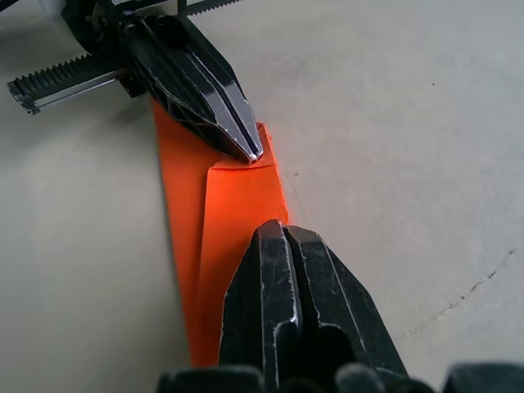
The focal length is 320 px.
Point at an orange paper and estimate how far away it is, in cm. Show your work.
Pixel: (219, 198)
Edges: (171, 236), (287, 219)
Size in the image = √((287 - 171)² + (236 - 219)²) = 117 px
True size ≈ 4.2 cm
Distance = focal length × true size / size in the image = 320 × 4.2 / 117 = 11.5 cm
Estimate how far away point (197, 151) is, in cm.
13.8
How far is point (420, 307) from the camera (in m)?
0.097
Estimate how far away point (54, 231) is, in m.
0.122
